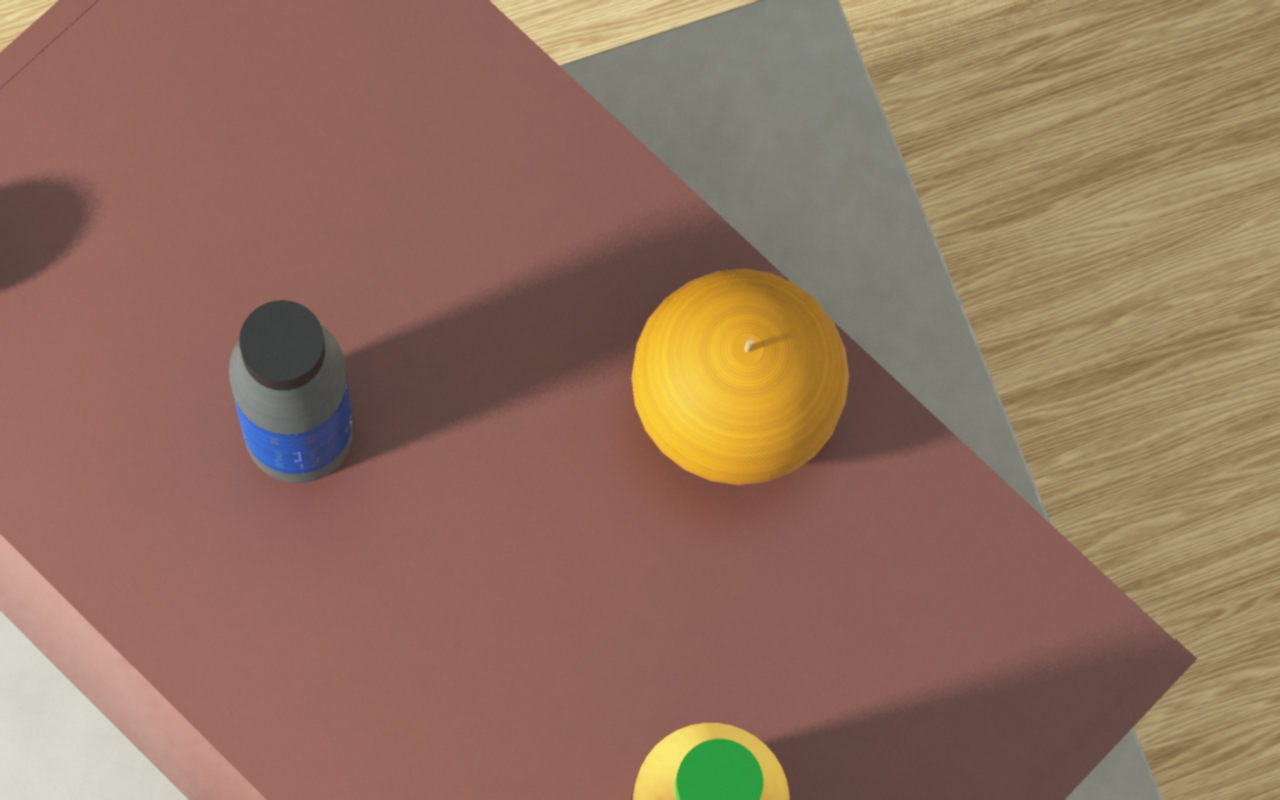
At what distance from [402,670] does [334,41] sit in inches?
10.23

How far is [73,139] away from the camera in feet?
4.449

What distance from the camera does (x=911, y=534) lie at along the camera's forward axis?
132.9 cm

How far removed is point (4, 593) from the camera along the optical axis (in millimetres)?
1583

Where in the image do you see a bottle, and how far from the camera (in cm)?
(291, 393), 122.2 cm

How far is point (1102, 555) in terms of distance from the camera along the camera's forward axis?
2.428m

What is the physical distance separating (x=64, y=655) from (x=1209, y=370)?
1123mm

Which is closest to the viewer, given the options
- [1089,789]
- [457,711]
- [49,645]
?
[457,711]

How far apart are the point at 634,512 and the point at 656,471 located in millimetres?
19

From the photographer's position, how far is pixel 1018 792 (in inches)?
51.35

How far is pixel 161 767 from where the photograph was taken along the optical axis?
1.672m

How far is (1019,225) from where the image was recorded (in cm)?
249.1

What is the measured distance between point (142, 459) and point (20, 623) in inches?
14.72

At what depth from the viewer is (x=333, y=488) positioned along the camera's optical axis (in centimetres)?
132.3

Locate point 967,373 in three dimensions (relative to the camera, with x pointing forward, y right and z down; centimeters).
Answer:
(178.4, 17.2, -1.4)

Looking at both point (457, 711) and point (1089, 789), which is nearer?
point (457, 711)

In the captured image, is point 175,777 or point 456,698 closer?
point 456,698

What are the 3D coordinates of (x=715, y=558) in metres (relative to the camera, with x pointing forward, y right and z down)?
(1.323, 0.029, 0.062)
